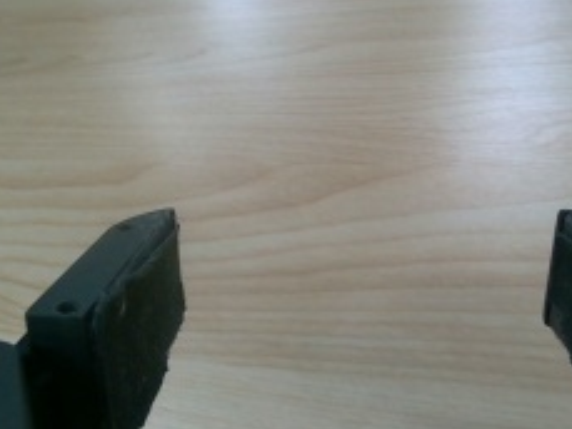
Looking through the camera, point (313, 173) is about 0.20 m away.
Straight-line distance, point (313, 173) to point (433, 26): 0.12 m.
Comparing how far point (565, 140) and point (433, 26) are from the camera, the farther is point (433, 26).
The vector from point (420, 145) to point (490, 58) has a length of 0.07 m.
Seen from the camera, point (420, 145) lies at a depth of 0.20 m.
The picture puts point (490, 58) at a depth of 0.24 m.
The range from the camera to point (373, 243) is 0.17 m.
